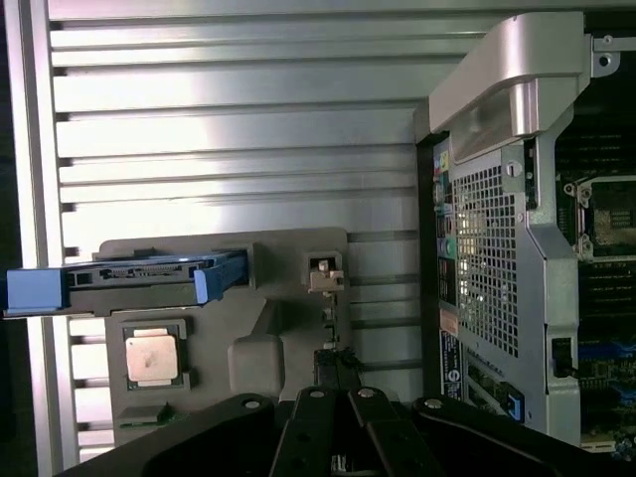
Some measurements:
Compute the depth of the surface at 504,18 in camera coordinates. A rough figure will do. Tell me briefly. I'd estimate 35cm.
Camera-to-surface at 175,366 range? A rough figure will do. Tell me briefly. Estimated at 33cm.
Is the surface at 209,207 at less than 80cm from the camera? yes
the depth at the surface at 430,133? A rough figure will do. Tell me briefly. I'd say 30cm.
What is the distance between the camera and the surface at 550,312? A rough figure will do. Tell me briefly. Estimated at 19cm.
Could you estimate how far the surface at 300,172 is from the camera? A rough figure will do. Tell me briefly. Roughly 35cm from the viewpoint.
